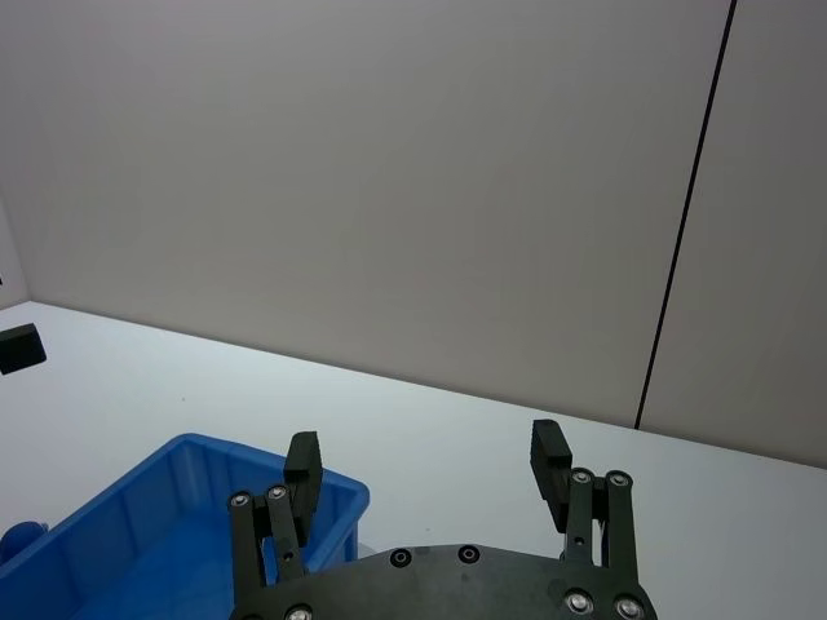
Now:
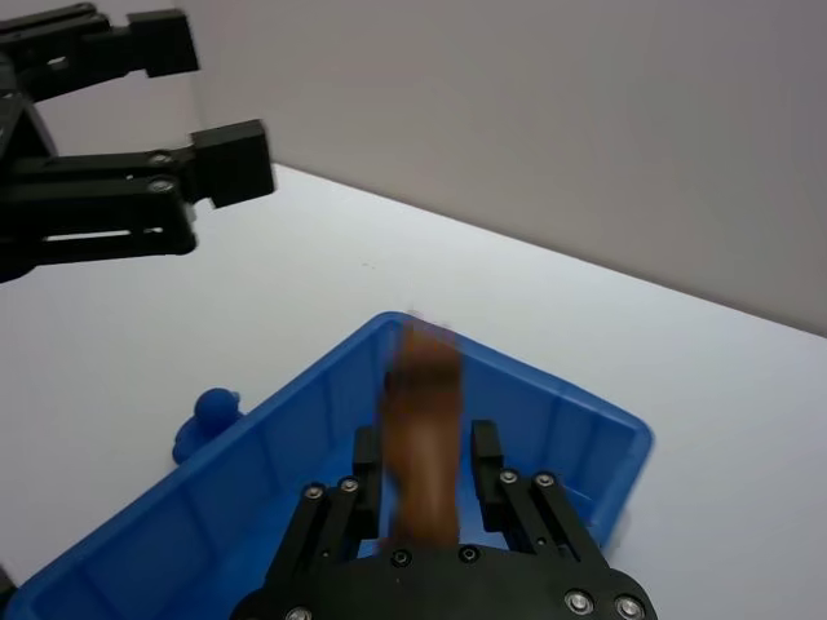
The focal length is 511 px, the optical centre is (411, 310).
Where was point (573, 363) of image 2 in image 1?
[349, 457]
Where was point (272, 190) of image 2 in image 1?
[44, 359]
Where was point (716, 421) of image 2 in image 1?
[450, 483]
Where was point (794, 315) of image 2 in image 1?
[514, 397]
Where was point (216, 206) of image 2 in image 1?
[3, 373]
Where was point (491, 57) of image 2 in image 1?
[277, 228]
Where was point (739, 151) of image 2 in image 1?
[450, 287]
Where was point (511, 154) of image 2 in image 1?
[303, 297]
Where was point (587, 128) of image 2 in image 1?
[352, 276]
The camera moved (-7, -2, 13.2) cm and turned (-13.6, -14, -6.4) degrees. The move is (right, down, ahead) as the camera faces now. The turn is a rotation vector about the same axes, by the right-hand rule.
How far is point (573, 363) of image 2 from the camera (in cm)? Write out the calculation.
In image 1: (349, 457)
Lens distortion: small
With the camera's turn undone = (349, 457) rotated by (13.6, 14, 6.4) degrees = (466, 331)
Shift in x = 466 − 573 = -107 px
Pixels from centre = 466 − 411 = 55 px
Depth = (focal length × move right − pixels from centre × move ahead) / shift = (511 × (-7) − 55 × 13.2) / (-107) = (-3577 − 726) / (-107) = -4303 / (-107) = 40.2 cm
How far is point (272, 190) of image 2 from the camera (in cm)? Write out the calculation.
In image 1: (44, 359)
Lens distortion: small
With the camera's turn undone = (44, 359) rotated by (13.6, 14, 6.4) degrees = (208, 208)
Shift in x = 208 − 272 = -64 px
Pixels from centre = 208 − 411 = -203 px
Depth = (focal length × move right − pixels from centre × move ahead) / shift = (511 × (-7) − (-203) × 13.2) / (-64) = (-3577 − (-2679.6)) / (-64) = -897.4 / (-64) = 14.0 cm
